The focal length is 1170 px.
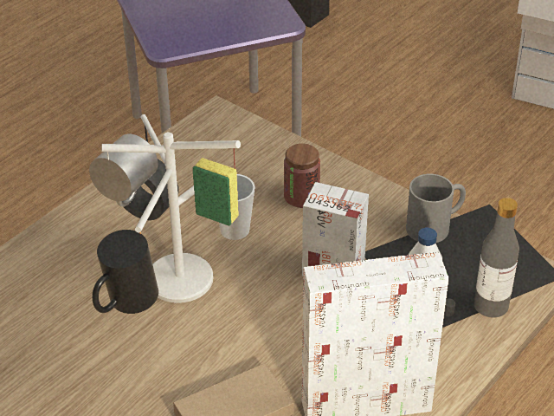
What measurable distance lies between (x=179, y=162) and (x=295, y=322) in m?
0.486

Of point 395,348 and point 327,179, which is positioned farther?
point 327,179

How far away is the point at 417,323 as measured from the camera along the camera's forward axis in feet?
5.606

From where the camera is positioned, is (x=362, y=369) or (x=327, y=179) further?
(x=327, y=179)

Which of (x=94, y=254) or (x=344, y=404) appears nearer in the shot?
(x=344, y=404)

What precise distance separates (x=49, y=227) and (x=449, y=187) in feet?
2.425

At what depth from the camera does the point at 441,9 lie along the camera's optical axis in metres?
4.067

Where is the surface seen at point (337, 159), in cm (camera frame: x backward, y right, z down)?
(-232.3, 11.9, -9.5)

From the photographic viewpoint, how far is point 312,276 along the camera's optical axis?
165.8cm

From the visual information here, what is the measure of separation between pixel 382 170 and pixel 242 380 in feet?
5.367

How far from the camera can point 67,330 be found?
6.512ft

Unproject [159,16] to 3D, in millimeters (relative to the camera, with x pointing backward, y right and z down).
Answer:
(-3188, -318, -518)

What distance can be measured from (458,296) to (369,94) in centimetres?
173.6

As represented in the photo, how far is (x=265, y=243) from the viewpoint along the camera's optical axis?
214.2 centimetres

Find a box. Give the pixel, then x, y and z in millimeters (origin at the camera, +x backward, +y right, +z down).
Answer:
(333,225), at (-1974, 95, 30)

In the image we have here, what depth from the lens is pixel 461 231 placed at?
7.095 feet

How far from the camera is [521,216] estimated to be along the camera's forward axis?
326.2 cm

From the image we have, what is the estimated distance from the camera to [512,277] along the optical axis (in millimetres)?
1951
